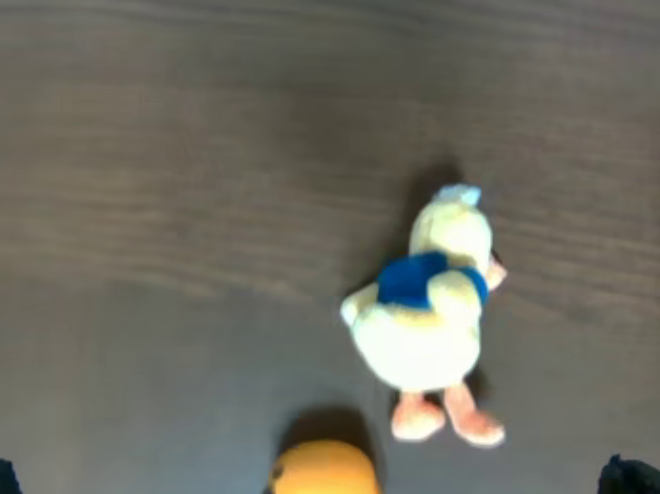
The z-distance from the camera to the surface at 339,301 is 401 millimetres.
The estimated depth of the surface at 482,181 from the camera is 417 millimetres.
The surface at 506,95 is at a depth of 429 millimetres.
The surface at 573,369 and the surface at 339,301 sit about 154 millimetres from each other.
